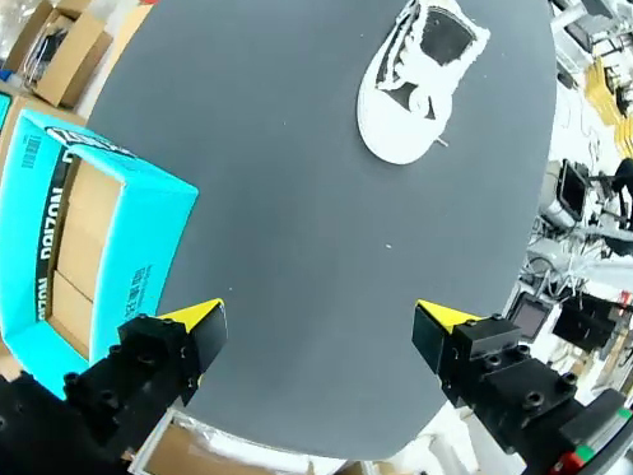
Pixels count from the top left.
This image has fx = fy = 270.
Operator: What's the camera's distance to the surface at (x=121, y=124)?
Robot: Approx. 272 mm.
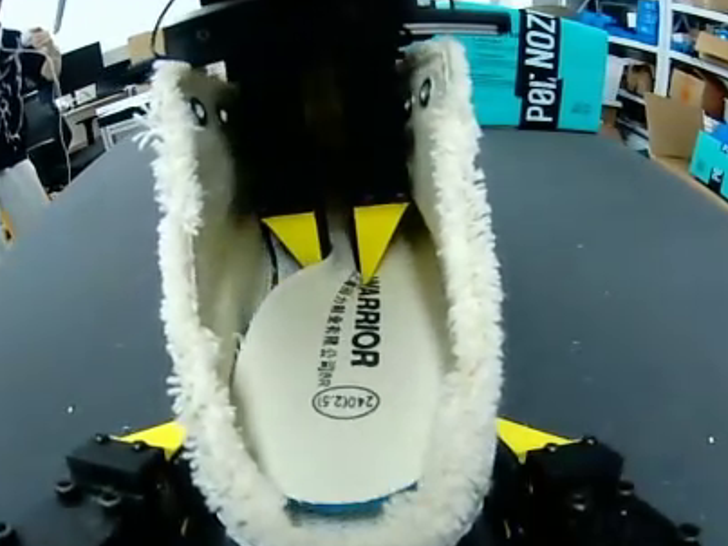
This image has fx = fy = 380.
Operator: What's the camera's distance to the surface at (x=62, y=451)?
Robot: Approx. 97 mm.
